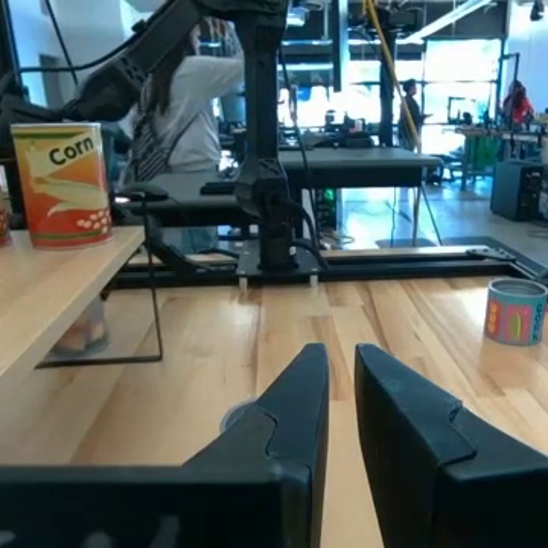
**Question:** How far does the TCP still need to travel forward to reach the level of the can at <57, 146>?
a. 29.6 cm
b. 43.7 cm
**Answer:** a

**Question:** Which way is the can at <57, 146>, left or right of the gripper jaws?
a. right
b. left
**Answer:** b

